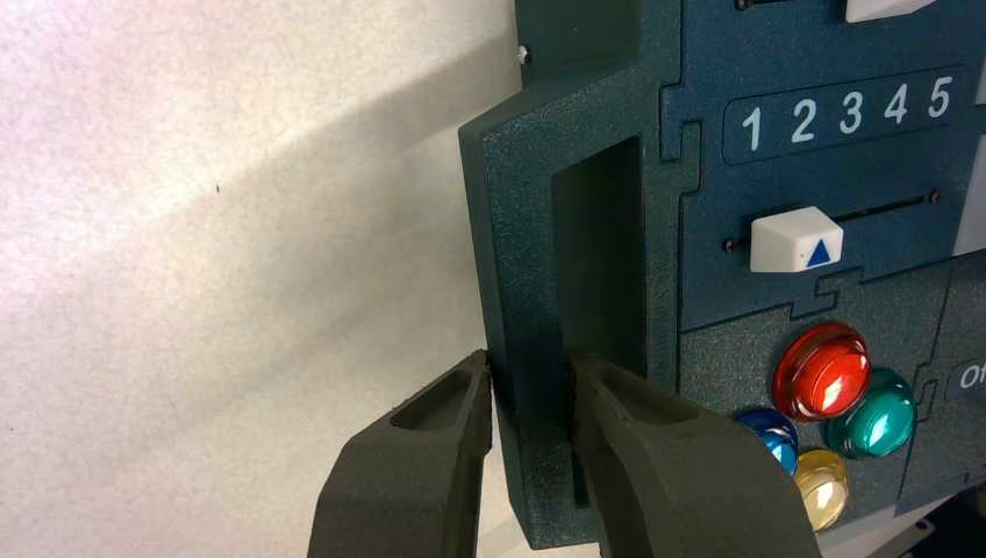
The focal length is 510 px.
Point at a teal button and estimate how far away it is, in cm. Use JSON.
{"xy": [871, 430], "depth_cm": 16.0}
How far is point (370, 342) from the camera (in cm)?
20.2
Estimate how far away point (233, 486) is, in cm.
20.4
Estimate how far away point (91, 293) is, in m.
0.167
